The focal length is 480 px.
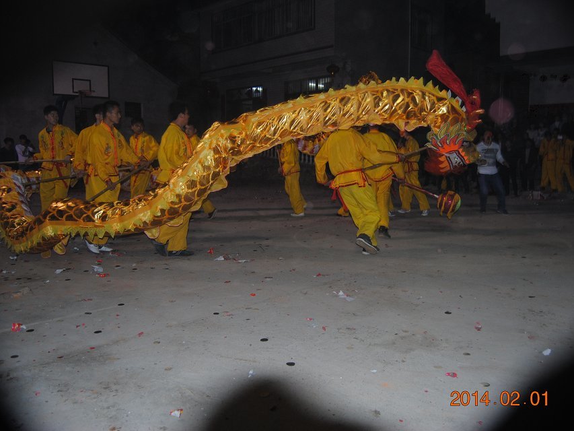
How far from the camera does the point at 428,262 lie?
5.71m

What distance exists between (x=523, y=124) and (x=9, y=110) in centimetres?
2056

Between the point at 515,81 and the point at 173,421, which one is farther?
the point at 515,81

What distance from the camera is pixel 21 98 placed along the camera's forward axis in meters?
19.4

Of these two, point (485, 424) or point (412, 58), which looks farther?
point (412, 58)

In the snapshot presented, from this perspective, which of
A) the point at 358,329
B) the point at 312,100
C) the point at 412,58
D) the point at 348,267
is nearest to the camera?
the point at 358,329

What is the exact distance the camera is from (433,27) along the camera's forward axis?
19.3 metres

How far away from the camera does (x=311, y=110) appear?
14.0 feet

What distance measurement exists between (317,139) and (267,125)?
225cm

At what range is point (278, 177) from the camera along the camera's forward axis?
1827cm

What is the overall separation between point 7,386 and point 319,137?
4649 millimetres

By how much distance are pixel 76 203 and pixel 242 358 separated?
297 cm

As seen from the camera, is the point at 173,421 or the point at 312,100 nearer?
the point at 173,421

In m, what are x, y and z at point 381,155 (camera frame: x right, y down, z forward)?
(1.20, -0.76, 6.02)

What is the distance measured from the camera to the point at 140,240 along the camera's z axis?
7.34 metres

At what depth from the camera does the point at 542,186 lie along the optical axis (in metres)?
12.7

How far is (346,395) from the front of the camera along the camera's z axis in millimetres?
2657

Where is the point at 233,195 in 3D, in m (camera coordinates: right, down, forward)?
(-1.54, -0.57, 13.81)

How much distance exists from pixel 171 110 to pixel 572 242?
584 centimetres

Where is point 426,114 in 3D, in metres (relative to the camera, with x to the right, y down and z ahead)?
(1.29, -0.93, 4.39)

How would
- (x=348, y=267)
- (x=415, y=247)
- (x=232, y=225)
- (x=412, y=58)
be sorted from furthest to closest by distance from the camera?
1. (x=412, y=58)
2. (x=232, y=225)
3. (x=415, y=247)
4. (x=348, y=267)

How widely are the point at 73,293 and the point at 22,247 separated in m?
1.44

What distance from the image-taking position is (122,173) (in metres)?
7.33
